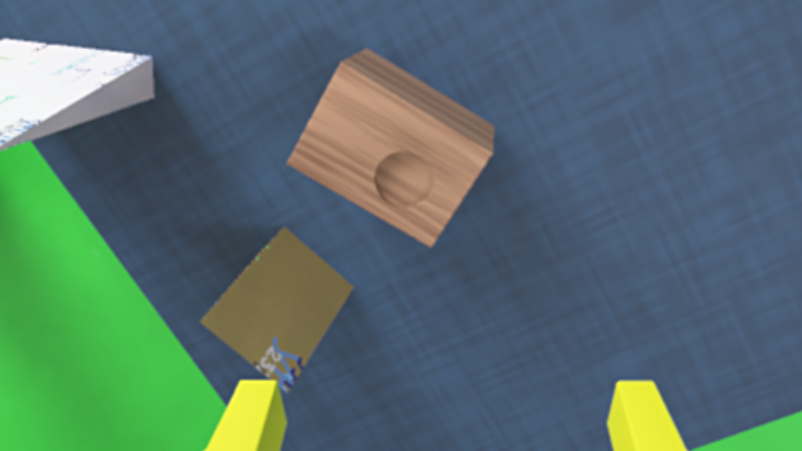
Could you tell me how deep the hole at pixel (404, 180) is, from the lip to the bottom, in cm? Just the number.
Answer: 0.3
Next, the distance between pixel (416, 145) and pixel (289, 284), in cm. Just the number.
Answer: 9.8
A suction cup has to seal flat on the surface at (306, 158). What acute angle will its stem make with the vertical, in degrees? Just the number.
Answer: 0
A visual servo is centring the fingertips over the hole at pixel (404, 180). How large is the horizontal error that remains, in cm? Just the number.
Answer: 2.9
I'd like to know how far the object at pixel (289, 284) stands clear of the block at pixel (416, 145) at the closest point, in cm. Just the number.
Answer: 5.0
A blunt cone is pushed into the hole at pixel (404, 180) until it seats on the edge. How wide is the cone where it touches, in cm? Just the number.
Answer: 2.3
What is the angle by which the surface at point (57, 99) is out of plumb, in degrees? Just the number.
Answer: 10
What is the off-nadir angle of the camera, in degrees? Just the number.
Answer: 24
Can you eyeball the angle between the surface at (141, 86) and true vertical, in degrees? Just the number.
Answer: 0
